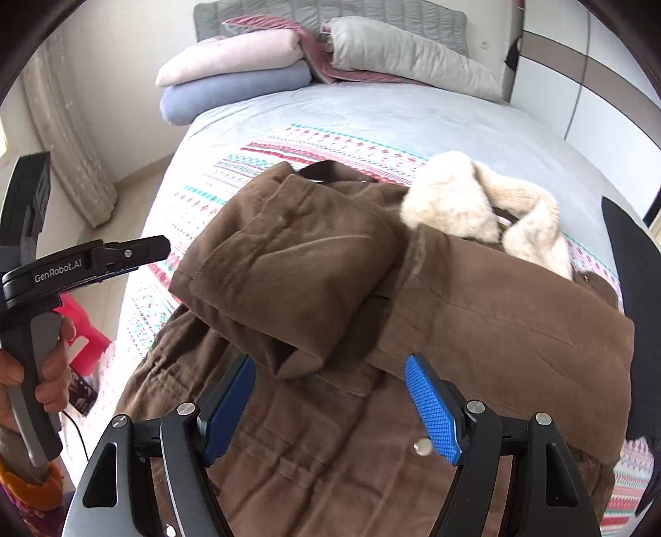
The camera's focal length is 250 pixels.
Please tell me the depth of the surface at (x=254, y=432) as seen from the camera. 16.3 cm.
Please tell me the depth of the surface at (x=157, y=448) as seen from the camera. 5.6 cm.
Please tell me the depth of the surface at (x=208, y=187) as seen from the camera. 36.8 cm.
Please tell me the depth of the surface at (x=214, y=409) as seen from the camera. 6.9 cm.
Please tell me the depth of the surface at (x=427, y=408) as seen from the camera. 8.3 cm.
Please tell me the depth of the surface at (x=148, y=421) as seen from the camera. 6.3 cm.
